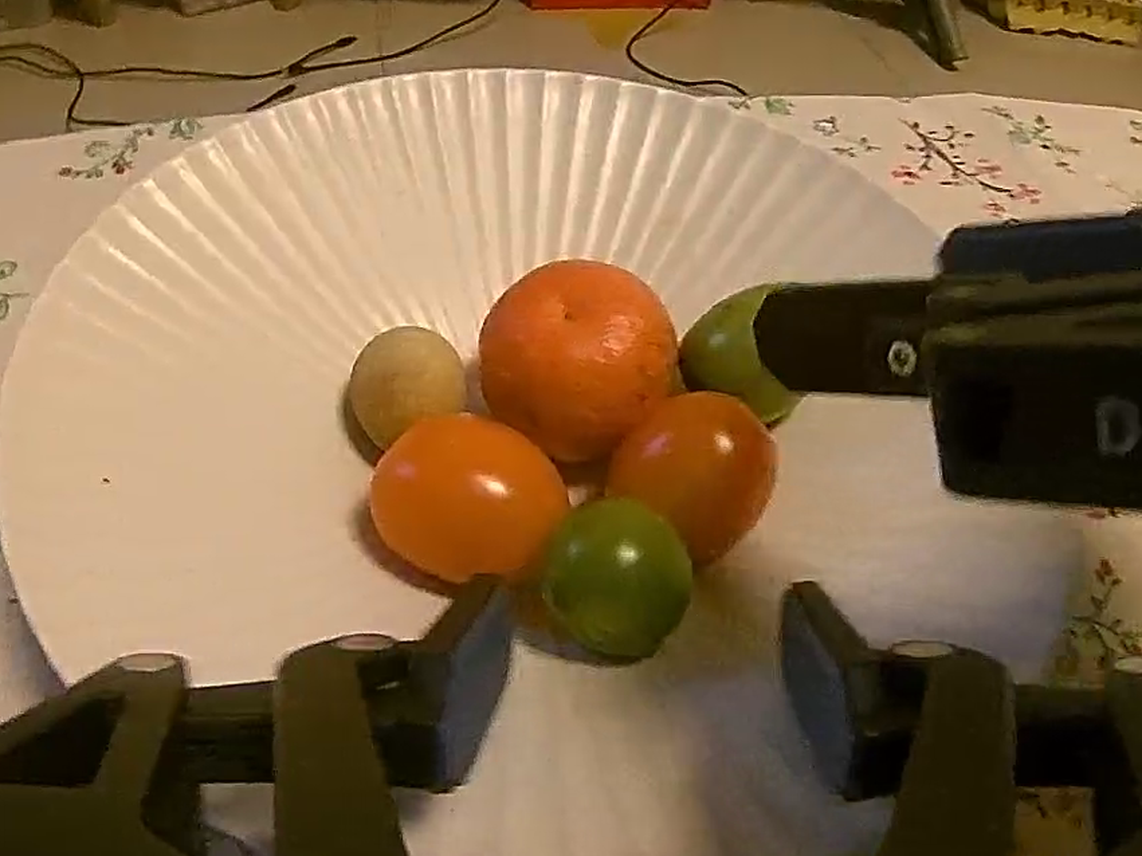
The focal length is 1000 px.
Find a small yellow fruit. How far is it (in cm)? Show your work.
Location: (409, 379)
Edge pixels: (349, 408), (457, 354)
Span in the image = sqrt((457 - 349)^2 + (408 - 354)^2) = 121 px
Real span ≈ 2.5 cm
Distance = focal length * real span / span in the image = 1000 * 2.5 / 121 = 20.7 cm
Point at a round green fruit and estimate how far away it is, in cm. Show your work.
Location: (619, 566)
Edge pixels: (553, 535), (680, 620)
Span in the image = sqrt((680 - 553)^2 + (620 - 535)^2) = 153 px
Real span ≈ 2.5 cm
Distance = focal length * real span / span in the image = 1000 * 2.5 / 153 = 16.3 cm
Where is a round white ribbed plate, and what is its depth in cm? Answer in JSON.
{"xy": [179, 470], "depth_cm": 17.3}
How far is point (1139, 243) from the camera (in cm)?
16.4
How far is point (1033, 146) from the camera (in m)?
0.342
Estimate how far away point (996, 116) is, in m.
0.353
